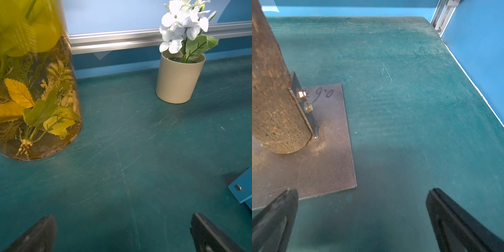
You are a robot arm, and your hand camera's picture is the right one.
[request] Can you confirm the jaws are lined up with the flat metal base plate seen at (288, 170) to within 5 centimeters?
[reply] No.
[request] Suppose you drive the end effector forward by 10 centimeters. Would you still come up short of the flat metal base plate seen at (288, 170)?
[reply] No.
